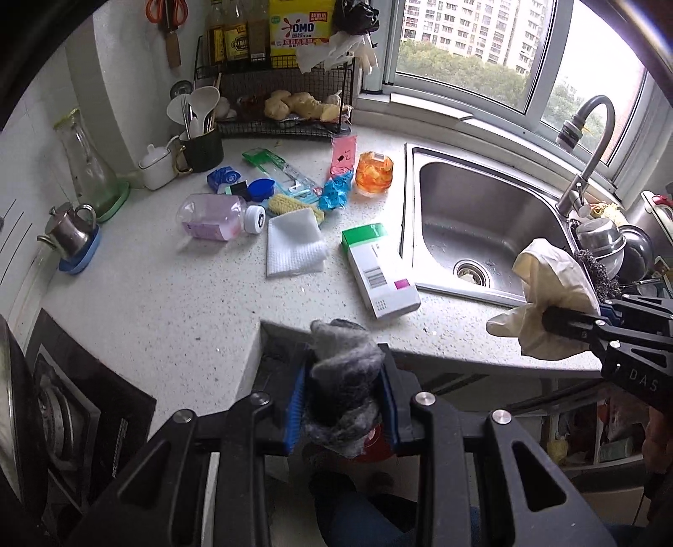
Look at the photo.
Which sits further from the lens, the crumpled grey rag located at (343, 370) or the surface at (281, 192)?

surface at (281, 192)

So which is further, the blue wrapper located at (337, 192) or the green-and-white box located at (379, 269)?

blue wrapper

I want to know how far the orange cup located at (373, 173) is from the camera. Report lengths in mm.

371

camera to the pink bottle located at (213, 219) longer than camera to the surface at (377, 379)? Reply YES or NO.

YES

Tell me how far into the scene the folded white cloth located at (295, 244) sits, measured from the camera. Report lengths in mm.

331

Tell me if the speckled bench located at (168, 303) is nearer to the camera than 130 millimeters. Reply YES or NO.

NO

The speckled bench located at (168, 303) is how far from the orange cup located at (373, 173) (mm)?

350

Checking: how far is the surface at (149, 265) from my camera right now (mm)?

311

